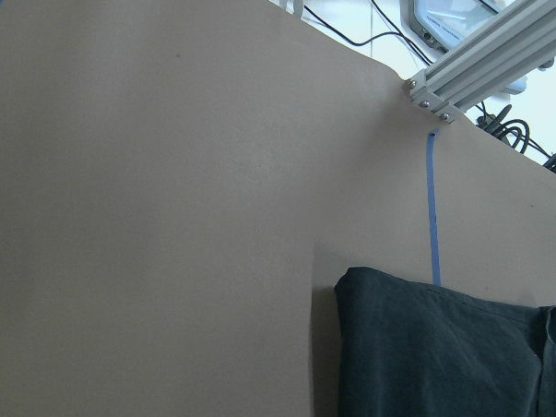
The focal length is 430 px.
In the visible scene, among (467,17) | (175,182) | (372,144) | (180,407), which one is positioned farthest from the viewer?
(467,17)

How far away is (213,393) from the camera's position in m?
0.26

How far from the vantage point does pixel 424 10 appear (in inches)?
29.47

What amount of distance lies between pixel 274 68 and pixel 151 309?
0.779ft

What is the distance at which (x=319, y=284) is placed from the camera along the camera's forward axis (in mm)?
328

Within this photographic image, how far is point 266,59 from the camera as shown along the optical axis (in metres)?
0.38

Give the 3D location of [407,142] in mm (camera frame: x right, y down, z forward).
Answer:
(136, -69, 451)

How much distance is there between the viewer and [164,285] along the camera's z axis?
267 millimetres

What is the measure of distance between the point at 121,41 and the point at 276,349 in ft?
0.81

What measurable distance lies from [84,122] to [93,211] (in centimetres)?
6.2

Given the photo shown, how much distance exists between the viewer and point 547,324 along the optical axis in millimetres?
447

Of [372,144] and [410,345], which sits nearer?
[410,345]

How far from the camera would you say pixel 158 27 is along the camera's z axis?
33.5cm

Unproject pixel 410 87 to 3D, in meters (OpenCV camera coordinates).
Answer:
(0.147, -0.134, 0.474)

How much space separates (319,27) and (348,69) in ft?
0.72

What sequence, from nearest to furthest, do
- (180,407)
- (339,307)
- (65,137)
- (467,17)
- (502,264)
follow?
(180,407), (65,137), (339,307), (502,264), (467,17)

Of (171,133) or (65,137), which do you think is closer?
(65,137)

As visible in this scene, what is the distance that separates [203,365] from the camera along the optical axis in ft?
0.86

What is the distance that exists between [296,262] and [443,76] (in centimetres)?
26.0

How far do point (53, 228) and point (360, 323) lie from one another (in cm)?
21.2

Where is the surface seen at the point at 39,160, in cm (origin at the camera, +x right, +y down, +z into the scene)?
(-14.2, -2.9, 25.5)

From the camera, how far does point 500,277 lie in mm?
453

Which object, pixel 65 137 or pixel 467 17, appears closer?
pixel 65 137
